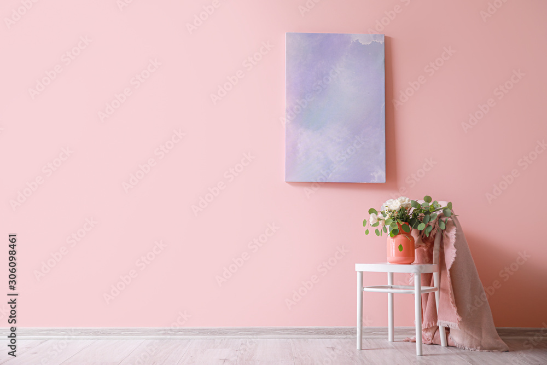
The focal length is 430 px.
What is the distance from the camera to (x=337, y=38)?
95.0 inches

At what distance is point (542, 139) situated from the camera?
2.43 metres

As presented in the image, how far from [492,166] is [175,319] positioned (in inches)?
75.6

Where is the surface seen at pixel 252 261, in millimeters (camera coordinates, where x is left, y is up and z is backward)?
(113, -426, -2320)

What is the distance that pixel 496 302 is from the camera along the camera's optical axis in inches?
92.6

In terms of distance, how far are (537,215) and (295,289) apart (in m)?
1.40

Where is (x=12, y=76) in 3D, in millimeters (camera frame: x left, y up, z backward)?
(1429, 581, -2361)

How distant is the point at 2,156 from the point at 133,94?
2.53 feet

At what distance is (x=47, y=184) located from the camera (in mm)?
2318

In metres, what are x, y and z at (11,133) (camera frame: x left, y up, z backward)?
(1.42, 0.26, -2.33)

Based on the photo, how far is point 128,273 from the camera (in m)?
2.29

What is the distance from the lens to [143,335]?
2.24 metres

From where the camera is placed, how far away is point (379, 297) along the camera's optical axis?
2.33m

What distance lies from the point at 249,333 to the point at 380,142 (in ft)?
4.08

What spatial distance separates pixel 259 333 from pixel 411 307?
82 centimetres

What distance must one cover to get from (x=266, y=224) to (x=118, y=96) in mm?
1075

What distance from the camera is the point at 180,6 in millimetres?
2424

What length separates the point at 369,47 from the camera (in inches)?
94.9
